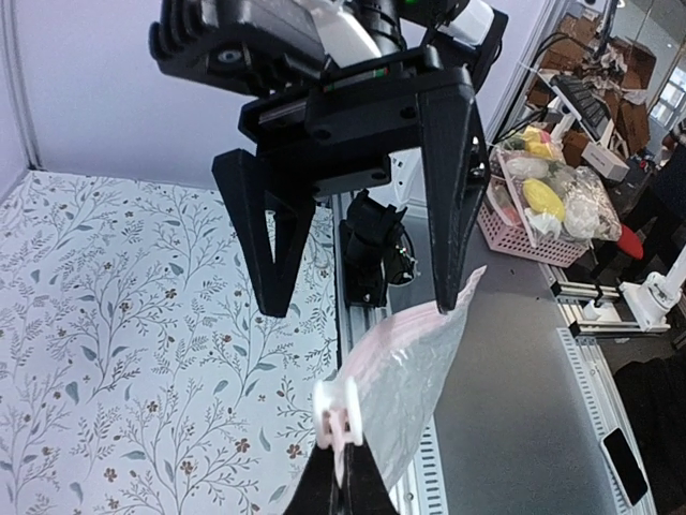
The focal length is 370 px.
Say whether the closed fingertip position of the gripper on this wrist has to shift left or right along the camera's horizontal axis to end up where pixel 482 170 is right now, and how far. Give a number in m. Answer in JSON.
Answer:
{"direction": "right", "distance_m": 0.065}

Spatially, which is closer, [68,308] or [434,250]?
[434,250]

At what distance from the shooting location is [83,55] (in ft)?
1.69

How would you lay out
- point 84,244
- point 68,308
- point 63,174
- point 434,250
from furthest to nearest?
point 63,174 > point 84,244 > point 68,308 > point 434,250

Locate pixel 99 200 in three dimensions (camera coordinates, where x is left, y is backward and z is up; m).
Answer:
(0.470, -0.604, 0.103)

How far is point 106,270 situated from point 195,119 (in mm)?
336

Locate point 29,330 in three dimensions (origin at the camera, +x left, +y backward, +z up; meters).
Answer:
(0.453, -0.392, -0.114)

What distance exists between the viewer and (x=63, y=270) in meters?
0.48

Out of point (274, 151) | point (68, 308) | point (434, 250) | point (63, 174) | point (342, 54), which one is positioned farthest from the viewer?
point (63, 174)

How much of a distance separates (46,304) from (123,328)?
5.75 inches

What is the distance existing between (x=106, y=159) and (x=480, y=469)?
91.7 cm

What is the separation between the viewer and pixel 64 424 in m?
0.33

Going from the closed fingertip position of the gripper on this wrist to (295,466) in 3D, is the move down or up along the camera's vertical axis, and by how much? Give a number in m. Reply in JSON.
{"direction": "down", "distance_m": 0.204}

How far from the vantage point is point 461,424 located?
0.47 meters

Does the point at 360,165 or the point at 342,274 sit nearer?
the point at 360,165

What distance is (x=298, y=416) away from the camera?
432 millimetres

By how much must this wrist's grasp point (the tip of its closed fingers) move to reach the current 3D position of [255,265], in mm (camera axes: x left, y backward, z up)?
(37, -65, 46)

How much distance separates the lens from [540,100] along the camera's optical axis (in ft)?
2.17

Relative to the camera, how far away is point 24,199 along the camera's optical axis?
552 mm

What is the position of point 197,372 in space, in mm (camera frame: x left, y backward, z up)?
(186, -438, -157)

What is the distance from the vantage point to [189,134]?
669 millimetres

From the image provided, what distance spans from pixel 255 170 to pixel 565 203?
2.499ft

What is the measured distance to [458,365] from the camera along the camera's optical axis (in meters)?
0.54

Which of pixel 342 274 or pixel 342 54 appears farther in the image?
pixel 342 274

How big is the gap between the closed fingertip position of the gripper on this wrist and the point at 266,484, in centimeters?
35.5

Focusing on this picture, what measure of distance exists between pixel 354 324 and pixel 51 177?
703mm

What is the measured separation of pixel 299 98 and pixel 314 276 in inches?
18.12
